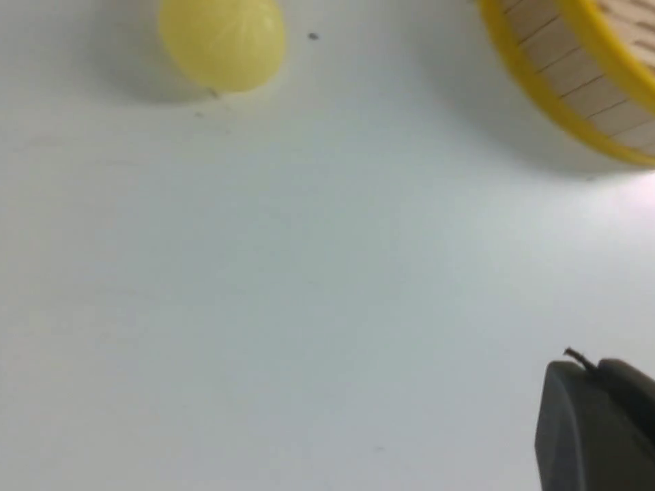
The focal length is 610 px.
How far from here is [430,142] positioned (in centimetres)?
32.5

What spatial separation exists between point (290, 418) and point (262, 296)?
5.6cm

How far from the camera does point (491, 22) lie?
0.348 m

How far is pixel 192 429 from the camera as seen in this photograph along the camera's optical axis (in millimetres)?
262

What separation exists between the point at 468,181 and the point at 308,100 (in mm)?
95

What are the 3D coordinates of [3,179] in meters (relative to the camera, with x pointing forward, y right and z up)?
(0.254, -0.130, 0.027)

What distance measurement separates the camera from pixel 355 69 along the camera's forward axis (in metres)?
0.317

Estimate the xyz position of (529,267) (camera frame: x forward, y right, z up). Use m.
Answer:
(0.331, 0.109, -0.012)

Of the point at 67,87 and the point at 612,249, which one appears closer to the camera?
the point at 67,87

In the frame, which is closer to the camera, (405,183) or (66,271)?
(66,271)

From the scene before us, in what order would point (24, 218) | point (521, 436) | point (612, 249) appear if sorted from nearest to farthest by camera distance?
1. point (24, 218)
2. point (521, 436)
3. point (612, 249)

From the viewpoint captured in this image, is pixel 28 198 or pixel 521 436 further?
pixel 521 436

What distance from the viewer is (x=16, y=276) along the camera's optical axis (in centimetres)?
25.0

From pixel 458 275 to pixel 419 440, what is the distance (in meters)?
0.085

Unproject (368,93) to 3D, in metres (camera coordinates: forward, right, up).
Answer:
(0.317, 0.021, 0.078)

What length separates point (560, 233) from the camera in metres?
0.342

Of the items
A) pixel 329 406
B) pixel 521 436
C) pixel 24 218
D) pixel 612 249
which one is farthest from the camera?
pixel 612 249

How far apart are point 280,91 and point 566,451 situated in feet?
0.780

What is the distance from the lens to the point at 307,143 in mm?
301

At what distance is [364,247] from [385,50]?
4.24 inches

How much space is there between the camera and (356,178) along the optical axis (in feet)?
1.004

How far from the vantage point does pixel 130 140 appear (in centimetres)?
27.3

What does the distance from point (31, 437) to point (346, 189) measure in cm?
17.1
